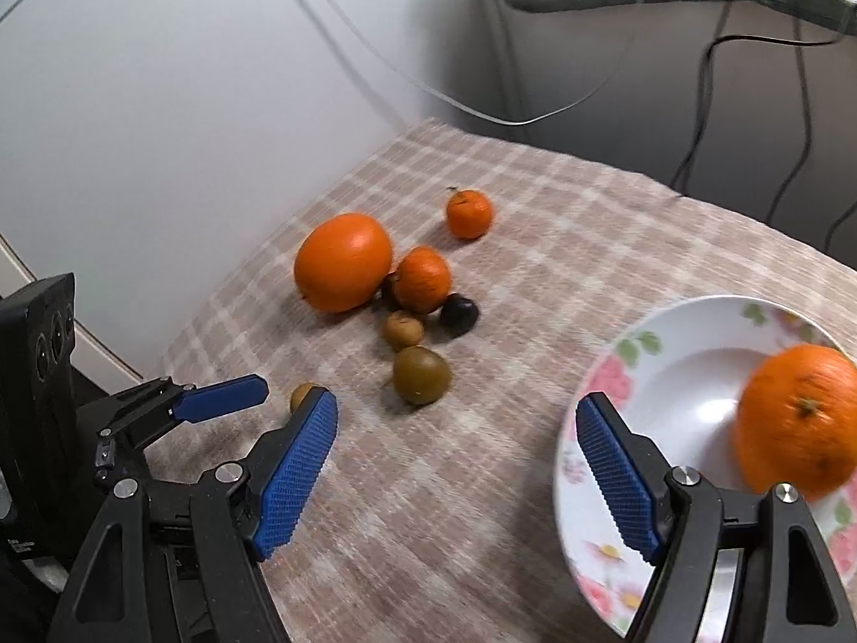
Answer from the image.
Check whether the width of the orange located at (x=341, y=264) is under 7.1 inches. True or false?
true
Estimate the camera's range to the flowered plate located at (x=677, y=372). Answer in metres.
0.177 metres, roughly.
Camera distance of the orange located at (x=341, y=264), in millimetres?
Around 267 millimetres.
